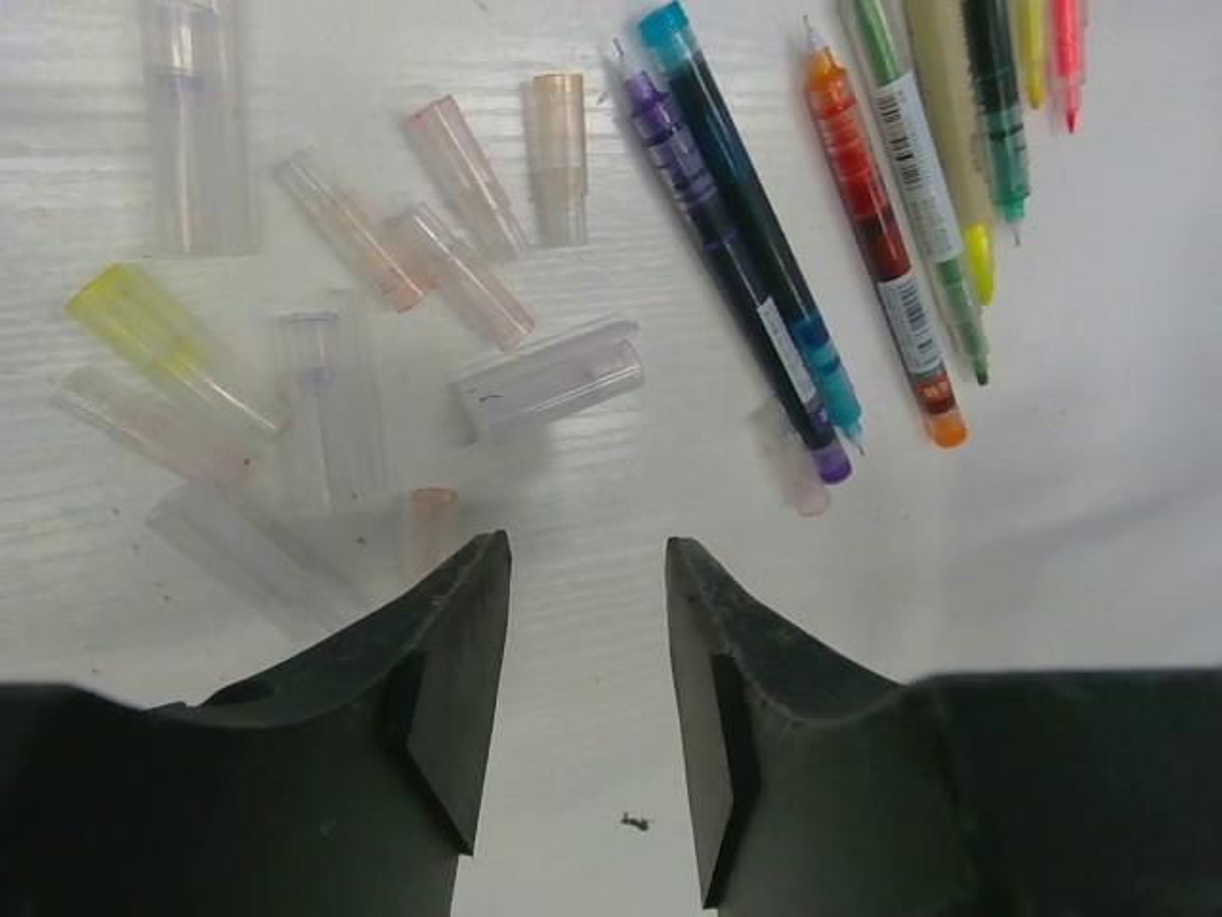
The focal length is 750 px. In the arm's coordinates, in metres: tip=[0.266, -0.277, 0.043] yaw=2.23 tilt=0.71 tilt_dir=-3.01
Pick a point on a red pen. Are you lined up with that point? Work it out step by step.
Red pen: at (829, 90)
Going straight down, the gripper lands at: (539, 502)
Offset right in the image ~ 0.068 m
Offset up in the image ~ 0.091 m
Image right, in the arm's axes = (cos(yaw), sin(yaw)) = (cos(2.23), sin(2.23)) = (-0.612, 0.790)
Image up, in the arm's axes = (-sin(yaw), cos(yaw)) = (-0.790, -0.612)
Move = offset right * image right + offset up * image up = 0.068 * (-0.612, 0.790) + 0.091 * (-0.790, -0.612) = (-0.114, -0.002) m
Target = tip + move = (0.266, -0.277) + (-0.114, -0.002) = (0.152, -0.279) m
Distance to move = sqrt((-0.114)**2 + (-0.002)**2) = 0.114 m
Lined up (within 0.02 m)? 0.114 >= 0.02, so no
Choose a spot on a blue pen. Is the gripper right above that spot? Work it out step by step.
Blue pen: at (669, 37)
Going straight down, the gripper lands at: (539, 502)
Offset right in the image ~ 0.028 m
Offset up in the image ~ 0.098 m
Image right, in the arm's axes = (cos(yaw), sin(yaw)) = (cos(2.23), sin(2.23)) = (-0.612, 0.790)
Image up, in the arm's axes = (-sin(yaw), cos(yaw)) = (-0.790, -0.612)
Move = offset right * image right + offset up * image up = 0.028 * (-0.612, 0.790) + 0.098 * (-0.790, -0.612) = (-0.095, -0.038) m
Target = tip + move = (0.266, -0.277) + (-0.095, -0.038) = (0.171, -0.315) m
Distance to move = sqrt((-0.095)**2 + (-0.038)**2) = 0.102 m
Lined up (within 0.02 m)? 0.102 >= 0.02, so no
